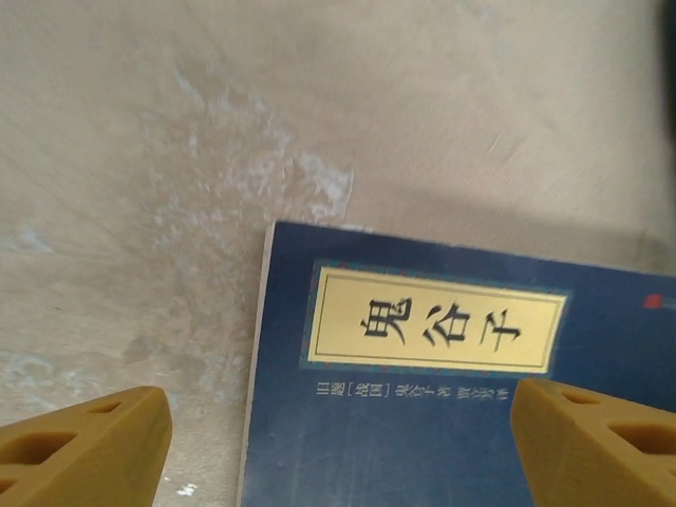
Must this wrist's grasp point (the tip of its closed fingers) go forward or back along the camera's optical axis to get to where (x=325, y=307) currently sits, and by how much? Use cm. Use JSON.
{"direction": "forward", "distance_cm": 3.6}

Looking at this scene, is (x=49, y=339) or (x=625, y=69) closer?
(x=49, y=339)

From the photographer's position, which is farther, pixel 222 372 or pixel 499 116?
pixel 499 116

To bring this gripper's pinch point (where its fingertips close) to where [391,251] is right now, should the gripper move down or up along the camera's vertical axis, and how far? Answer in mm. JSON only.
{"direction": "up", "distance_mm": 34}

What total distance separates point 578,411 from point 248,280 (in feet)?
0.328

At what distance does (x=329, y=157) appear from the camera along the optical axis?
150 mm

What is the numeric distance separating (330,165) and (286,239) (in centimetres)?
4.0

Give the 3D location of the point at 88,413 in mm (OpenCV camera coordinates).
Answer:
(-47, 31, 77)

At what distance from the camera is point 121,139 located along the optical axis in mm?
130

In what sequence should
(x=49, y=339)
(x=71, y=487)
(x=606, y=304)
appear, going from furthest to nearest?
(x=606, y=304) → (x=49, y=339) → (x=71, y=487)

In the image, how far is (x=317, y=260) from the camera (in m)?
0.127

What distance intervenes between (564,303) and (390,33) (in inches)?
4.84

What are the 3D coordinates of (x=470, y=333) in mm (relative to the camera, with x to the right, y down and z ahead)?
(48, 29, 143)

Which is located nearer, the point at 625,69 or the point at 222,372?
the point at 222,372

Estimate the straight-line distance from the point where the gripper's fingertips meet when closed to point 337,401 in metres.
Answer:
0.042

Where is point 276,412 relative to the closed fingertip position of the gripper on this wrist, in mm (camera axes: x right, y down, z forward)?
(-19, 16, 34)

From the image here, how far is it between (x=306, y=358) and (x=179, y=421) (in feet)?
0.149

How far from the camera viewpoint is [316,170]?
14.9cm

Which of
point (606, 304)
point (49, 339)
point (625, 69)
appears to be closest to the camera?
point (49, 339)

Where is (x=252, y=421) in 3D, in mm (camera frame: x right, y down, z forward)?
(-25, 52, 125)

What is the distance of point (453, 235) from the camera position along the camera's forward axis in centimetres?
16.5

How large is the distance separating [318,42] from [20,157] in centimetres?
10.5

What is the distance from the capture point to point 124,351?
126mm

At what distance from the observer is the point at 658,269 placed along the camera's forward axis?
198mm

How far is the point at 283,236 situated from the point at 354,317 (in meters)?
0.035

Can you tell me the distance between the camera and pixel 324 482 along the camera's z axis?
13.2cm

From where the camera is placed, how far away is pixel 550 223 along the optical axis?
0.590ft
